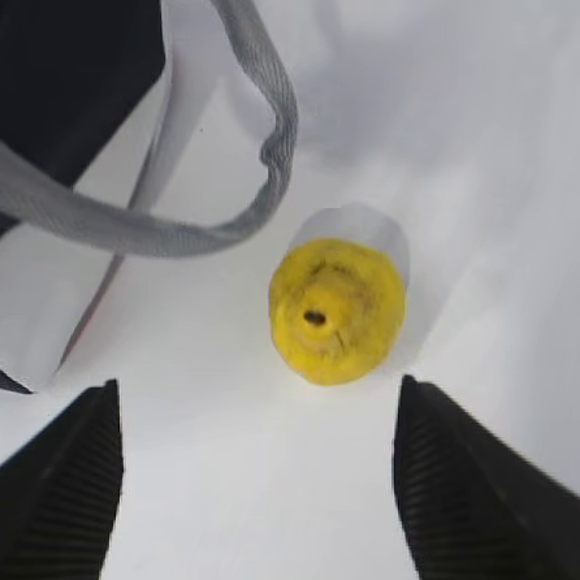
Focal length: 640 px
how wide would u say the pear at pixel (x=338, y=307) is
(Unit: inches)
Approx. 3 in
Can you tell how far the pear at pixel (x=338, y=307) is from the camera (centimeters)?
Approx. 29 cm
